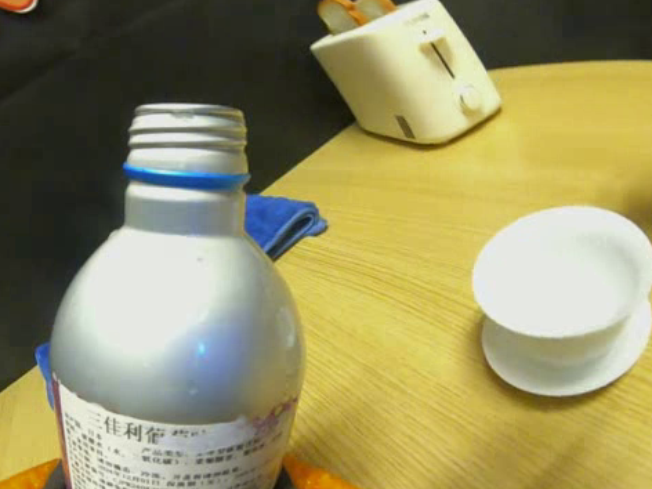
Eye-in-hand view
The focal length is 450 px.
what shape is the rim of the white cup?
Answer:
round
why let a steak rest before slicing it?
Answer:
Resting helps the meat hold on to its juices when it's cut.
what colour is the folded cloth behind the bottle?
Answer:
blue
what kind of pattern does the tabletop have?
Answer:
fine wood grain
ok so point (268, 66) and the wooden bench @ (456, 437), which one is further away from the camera in this shot
Answer:
point (268, 66)
